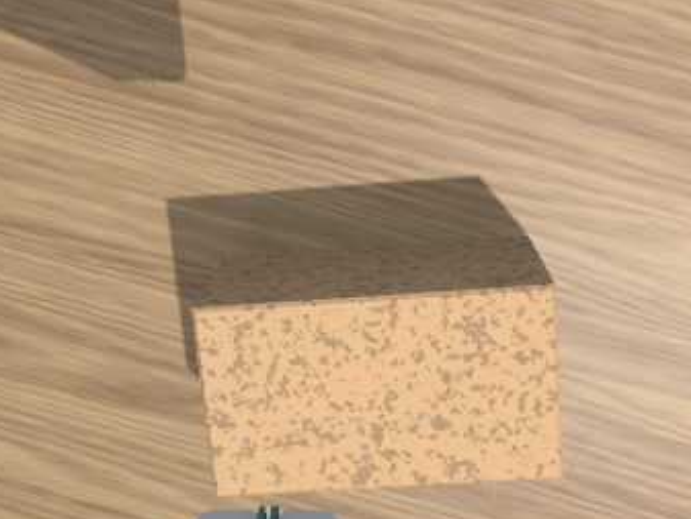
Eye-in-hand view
> What margin of depth does the spot at pixel x=78, y=115 have over the box @ x=380, y=368 in inches?
1.2
> Need the farther of the spot at pixel x=515, y=398 and the spot at pixel x=134, y=140 from the camera.
spot at pixel x=134, y=140
> what depth is the spot at pixel x=564, y=497 at
[inches]
9.5
> Camera distance of the spot at pixel x=294, y=81 in inches?
8.5
> Estimate how far from the lens the spot at pixel x=474, y=226 is. [inches]
8.8
> depth of the spot at pixel x=220, y=78
[inches]
8.6
